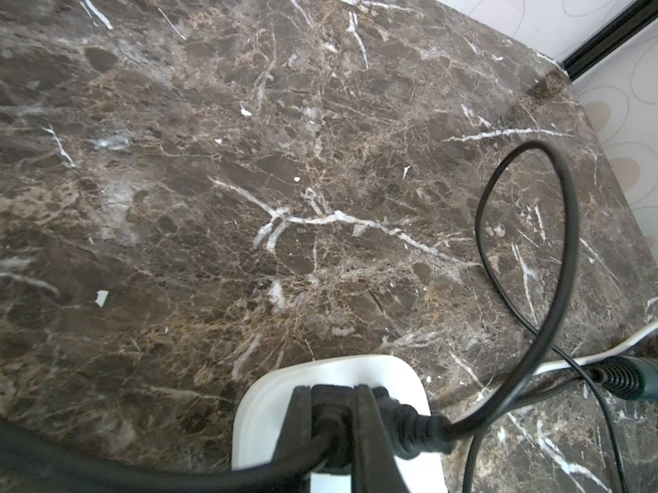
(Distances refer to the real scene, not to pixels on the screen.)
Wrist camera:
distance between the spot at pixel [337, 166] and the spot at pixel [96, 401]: 7.3 in
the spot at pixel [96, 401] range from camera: 4.7 in
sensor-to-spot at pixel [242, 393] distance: 5.5 in
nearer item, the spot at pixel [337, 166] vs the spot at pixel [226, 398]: The spot at pixel [226, 398]
